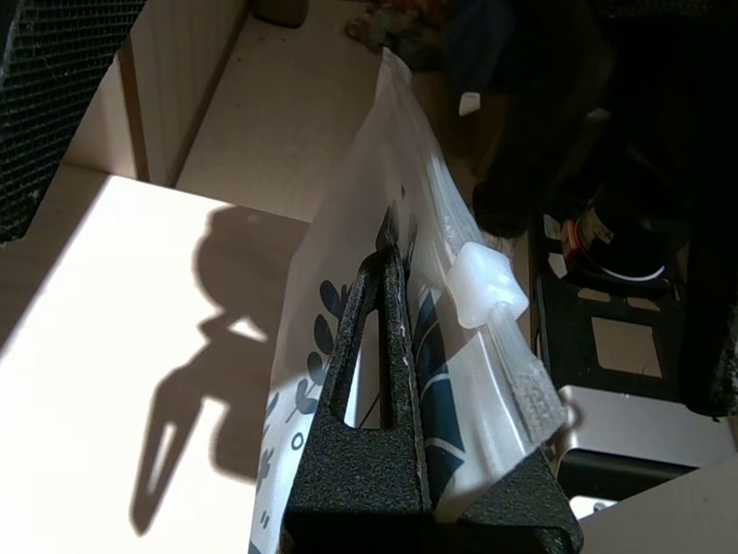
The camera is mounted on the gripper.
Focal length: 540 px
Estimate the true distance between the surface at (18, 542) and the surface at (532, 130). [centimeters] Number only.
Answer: 128.1
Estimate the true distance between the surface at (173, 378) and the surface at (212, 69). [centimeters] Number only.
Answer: 141.6
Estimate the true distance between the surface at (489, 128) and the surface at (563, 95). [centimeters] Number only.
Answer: 38.5
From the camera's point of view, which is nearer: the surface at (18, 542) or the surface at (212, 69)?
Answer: surface at (18, 542)
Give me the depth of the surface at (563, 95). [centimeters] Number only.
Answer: 118.2
